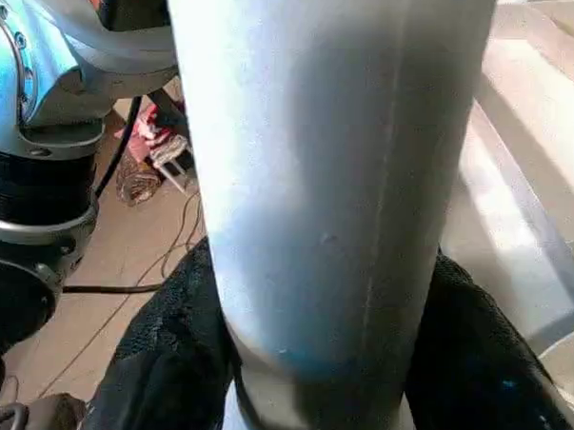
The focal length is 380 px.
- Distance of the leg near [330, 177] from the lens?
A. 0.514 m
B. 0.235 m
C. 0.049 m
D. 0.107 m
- C.
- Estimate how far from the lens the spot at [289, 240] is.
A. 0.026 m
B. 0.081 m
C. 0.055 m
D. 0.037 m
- C.
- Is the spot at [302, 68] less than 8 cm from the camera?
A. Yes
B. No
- A.
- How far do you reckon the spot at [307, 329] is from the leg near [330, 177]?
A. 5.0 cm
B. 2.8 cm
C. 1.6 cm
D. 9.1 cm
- B.
